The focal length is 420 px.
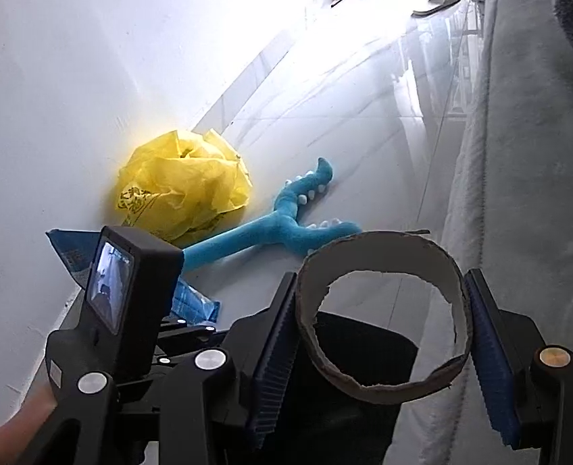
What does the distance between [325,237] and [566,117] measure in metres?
0.595

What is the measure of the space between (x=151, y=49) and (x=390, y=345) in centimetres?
99.6

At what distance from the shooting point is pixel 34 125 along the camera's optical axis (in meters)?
0.790

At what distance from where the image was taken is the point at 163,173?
990mm

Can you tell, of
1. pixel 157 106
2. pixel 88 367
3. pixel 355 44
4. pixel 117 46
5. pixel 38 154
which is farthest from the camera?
pixel 355 44

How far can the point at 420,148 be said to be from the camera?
955 mm

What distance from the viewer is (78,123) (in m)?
0.891

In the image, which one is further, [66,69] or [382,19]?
[382,19]

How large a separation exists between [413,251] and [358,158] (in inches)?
36.46

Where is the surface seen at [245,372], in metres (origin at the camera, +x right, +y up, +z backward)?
(-0.009, -0.029, -0.082)

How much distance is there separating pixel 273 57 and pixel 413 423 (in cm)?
150.3

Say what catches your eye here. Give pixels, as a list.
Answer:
- cardboard ring (383, 385)

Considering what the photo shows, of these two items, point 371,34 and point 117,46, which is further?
point 371,34

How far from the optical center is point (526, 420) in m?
0.060

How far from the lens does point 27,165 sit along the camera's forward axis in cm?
79.4

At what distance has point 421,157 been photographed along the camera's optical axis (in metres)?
0.934

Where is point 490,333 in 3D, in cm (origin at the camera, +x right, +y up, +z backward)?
(4.5, -2.4, -8.4)

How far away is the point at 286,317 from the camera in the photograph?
0.345ft
